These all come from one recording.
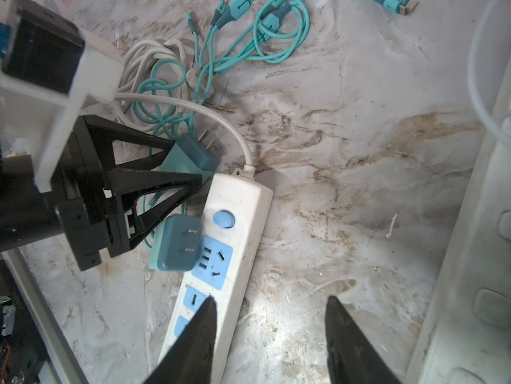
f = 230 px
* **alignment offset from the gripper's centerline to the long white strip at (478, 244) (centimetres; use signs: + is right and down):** [11, 0]
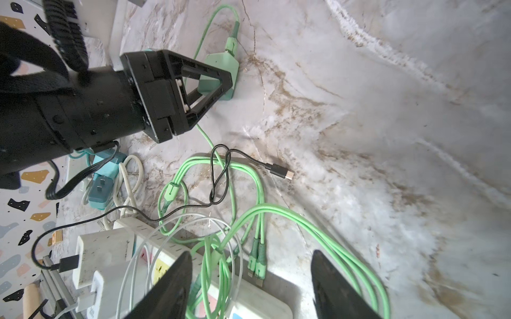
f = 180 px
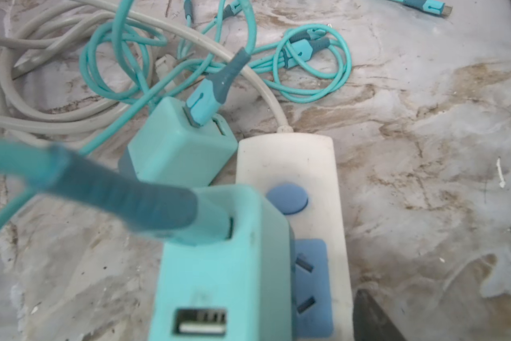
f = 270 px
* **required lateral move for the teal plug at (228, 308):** left
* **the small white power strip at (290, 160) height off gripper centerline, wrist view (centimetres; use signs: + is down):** -2
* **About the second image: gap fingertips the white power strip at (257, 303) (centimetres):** 10
